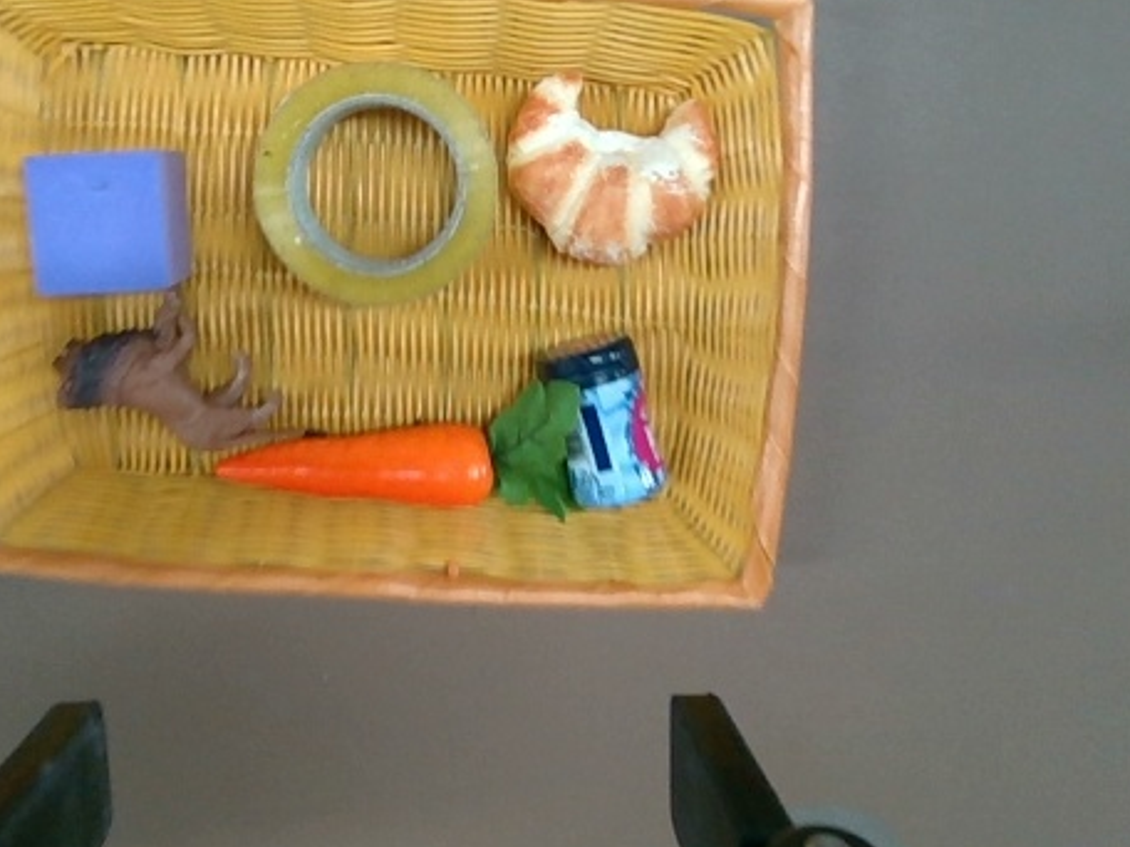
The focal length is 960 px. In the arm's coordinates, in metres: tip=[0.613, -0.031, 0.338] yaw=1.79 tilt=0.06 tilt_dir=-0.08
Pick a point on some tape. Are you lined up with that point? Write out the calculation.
Tape: at (358, 278)
Spot straight below the gripper: (438, 363)
Offset right in the image ≈ -0.035 m
Offset up in the image ≈ 0.049 m
Image right, in the arm's axes = (cos(yaw), sin(yaw)) = (cos(1.79), sin(1.79)) = (-0.217, 0.976)
Image up, in the arm's axes = (-sin(yaw), cos(yaw)) = (-0.976, -0.217)
Move = offset right * image right + offset up * image up = -0.035 * (-0.217, 0.976) + 0.049 * (-0.976, -0.217) = (-0.040, -0.045) m
Target = tip + move = (0.613, -0.031) + (-0.040, -0.045) = (0.573, -0.076) m
Distance to move = sqrt((-0.040)^2 + (-0.045)^2) = 0.060 m
Lined up (within 0.02 m)? 0.060 >= 0.02, so no
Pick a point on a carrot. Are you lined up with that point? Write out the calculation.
Carrot: at (417, 464)
Spot straight below the gripper: (438, 363)
Offset right in the image ≈ -0.010 m
Offset up in the image ≈ -0.044 m
Image right, in the arm's axes = (cos(yaw), sin(yaw)) = (cos(1.79), sin(1.79)) = (-0.217, 0.976)
Image up, in the arm's axes = (-sin(yaw), cos(yaw)) = (-0.976, -0.217)
Move = offset right * image right + offset up * image up = -0.010 * (-0.217, 0.976) + (-0.044) * (-0.976, -0.217) = (0.045, 0.000) m
Target = tip + move = (0.613, -0.031) + (0.045, 0.000) = (0.658, -0.031) m
Distance to move = sqrt(0.045^2 + 0.000^2) = 0.045 m
Lined up (within 0.02 m)? 0.045 >= 0.02, so no
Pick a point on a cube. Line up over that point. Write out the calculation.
Cube: at (110, 211)
Spot straight below the gripper: (438, 363)
Offset right in the image ≈ -0.142 m
Offset up in the image ≈ 0.081 m
Image right, in the arm's axes = (cos(yaw), sin(yaw)) = (cos(1.79), sin(1.79)) = (-0.217, 0.976)
Image up, in the arm's axes = (-sin(yaw), cos(yaw)) = (-0.976, -0.217)
Move = offset right * image right + offset up * image up = -0.142 * (-0.217, 0.976) + 0.081 * (-0.976, -0.217) = (-0.048, -0.156) m
Target = tip + move = (0.613, -0.031) + (-0.048, -0.156) = (0.565, -0.187) m
Distance to move = sqrt((-0.048)^2 + (-0.156)^2) = 0.163 m
Lined up before moving (within 0.02 m)? 0.163 >= 0.02, so no
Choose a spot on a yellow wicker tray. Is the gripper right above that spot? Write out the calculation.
Yellow wicker tray: at (38, 48)
Spot straight below the gripper: (438, 363)
Offset right in the image ≈ -0.188 m
Offset up in the image ≈ 0.158 m
Image right, in the arm's axes = (cos(yaw), sin(yaw)) = (cos(1.79), sin(1.79)) = (-0.217, 0.976)
Image up, in the arm's axes = (-sin(yaw), cos(yaw)) = (-0.976, -0.217)
Move = offset right * image right + offset up * image up = -0.188 * (-0.217, 0.976) + 0.158 * (-0.976, -0.217) = (-0.113, -0.218) m
Target = tip + move = (0.613, -0.031) + (-0.113, -0.218) = (0.500, -0.249) m
Distance to move = sqrt((-0.113)^2 + (-0.218)^2) = 0.246 m
Lined up (within 0.02 m)? 0.246 >= 0.02, so no
